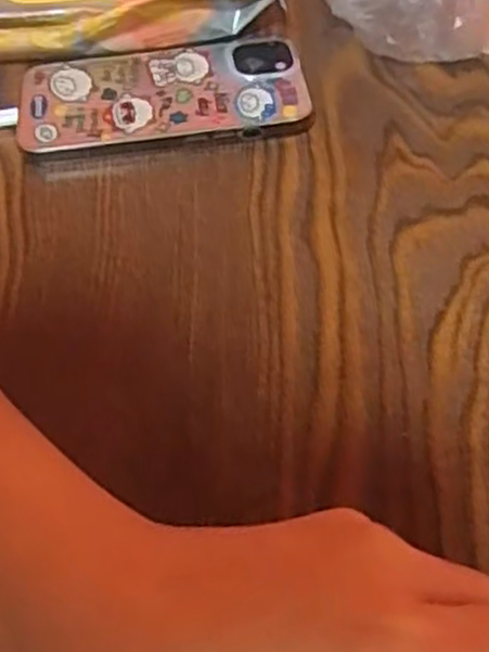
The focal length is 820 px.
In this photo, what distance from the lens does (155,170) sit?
15.49 inches

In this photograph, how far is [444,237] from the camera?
36.0 centimetres

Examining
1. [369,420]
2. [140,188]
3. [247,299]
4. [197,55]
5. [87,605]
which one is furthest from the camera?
[197,55]

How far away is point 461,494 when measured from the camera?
0.288 meters

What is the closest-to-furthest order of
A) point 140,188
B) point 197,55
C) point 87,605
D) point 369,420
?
1. point 87,605
2. point 369,420
3. point 140,188
4. point 197,55

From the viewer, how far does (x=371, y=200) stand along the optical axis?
0.374 m

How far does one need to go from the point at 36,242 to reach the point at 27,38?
0.460 ft

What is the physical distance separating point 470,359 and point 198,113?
0.182m

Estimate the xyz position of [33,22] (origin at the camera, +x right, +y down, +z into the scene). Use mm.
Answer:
(-116, -166, 429)

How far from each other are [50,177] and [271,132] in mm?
112

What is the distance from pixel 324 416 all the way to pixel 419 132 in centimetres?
16.7

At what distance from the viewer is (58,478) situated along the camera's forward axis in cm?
22.8

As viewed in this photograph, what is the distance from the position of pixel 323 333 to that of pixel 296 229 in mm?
57

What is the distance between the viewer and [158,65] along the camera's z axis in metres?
0.429

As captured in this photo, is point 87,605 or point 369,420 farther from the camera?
point 369,420

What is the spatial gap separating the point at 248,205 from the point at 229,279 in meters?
0.045

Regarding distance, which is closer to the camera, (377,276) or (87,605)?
(87,605)

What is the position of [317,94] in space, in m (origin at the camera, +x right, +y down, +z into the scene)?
(0.038, -0.120, 0.420)

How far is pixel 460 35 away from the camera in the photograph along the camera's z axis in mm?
411

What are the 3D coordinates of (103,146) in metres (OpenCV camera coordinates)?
(-0.070, -0.089, 0.396)

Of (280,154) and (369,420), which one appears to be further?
(280,154)

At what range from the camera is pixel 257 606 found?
183 mm

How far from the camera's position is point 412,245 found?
35.9cm
